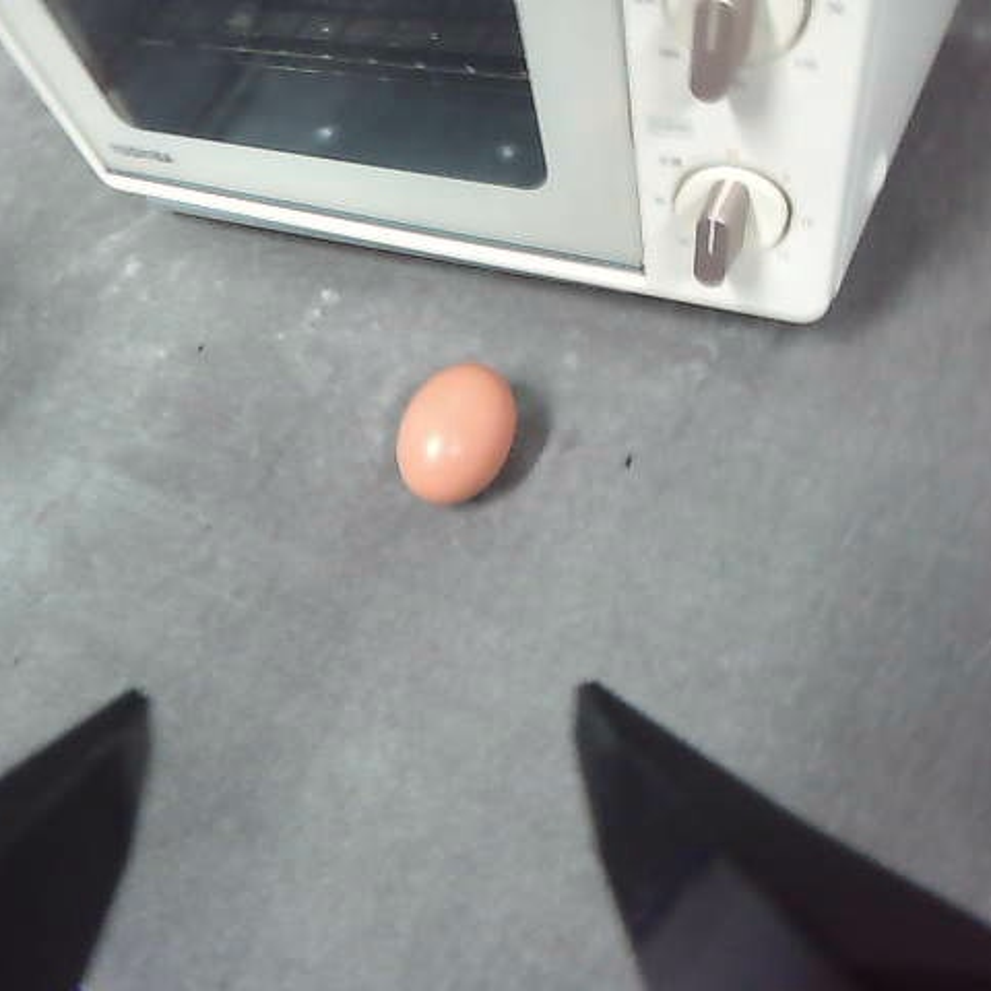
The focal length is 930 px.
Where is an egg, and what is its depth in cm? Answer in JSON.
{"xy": [459, 430], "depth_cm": 34.4}
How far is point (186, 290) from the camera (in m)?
0.482
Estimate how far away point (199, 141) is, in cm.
43.3
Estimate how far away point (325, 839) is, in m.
0.323
